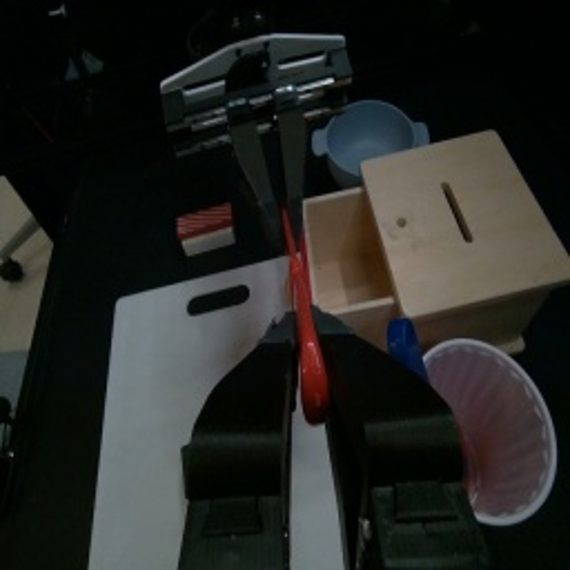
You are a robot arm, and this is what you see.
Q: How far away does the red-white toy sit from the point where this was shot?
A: 18.9 inches
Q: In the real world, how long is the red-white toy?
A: 3.0 inches
